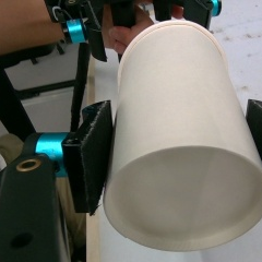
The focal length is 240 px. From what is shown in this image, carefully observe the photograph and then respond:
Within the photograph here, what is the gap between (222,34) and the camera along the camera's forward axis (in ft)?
1.366

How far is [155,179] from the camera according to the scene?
7.7 centimetres

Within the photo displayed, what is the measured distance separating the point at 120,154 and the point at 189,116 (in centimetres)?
2.6

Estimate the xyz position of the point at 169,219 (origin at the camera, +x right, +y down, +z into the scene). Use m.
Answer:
(0.014, 0.033, 0.086)

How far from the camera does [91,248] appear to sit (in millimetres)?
214

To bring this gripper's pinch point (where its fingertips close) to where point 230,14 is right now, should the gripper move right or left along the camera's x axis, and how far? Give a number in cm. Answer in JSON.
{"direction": "right", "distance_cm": 18.1}

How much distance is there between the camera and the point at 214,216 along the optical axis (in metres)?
0.084

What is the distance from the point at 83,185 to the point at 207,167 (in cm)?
4.0

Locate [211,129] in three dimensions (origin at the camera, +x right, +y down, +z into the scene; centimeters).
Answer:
(2.5, -0.1, 7.2)

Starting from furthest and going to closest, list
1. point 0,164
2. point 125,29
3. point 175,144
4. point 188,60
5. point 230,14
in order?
point 230,14
point 0,164
point 125,29
point 188,60
point 175,144

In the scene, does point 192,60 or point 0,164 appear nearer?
point 192,60

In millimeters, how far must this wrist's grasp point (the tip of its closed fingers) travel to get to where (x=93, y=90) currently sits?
295

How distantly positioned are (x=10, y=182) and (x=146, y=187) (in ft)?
0.128

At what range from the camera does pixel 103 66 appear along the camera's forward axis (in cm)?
42.5

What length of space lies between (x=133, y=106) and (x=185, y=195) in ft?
0.123

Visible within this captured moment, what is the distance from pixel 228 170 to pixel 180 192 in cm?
1.8

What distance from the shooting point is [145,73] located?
0.100 m

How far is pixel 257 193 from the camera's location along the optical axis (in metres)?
0.076

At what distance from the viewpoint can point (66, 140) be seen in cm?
7.7

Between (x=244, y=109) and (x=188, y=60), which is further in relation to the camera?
(x=244, y=109)

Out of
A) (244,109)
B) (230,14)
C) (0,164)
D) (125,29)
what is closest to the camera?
(125,29)

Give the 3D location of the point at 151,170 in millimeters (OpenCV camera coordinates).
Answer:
(7, 13, 75)

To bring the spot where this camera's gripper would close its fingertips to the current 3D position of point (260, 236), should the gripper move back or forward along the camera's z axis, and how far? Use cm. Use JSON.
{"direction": "forward", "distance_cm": 7.4}

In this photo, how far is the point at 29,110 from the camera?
1.438m

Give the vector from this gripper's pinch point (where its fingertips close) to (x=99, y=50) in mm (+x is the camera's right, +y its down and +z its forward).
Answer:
(-43, -60, 50)

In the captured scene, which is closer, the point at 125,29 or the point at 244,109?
the point at 125,29

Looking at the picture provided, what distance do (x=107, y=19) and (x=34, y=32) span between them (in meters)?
0.113
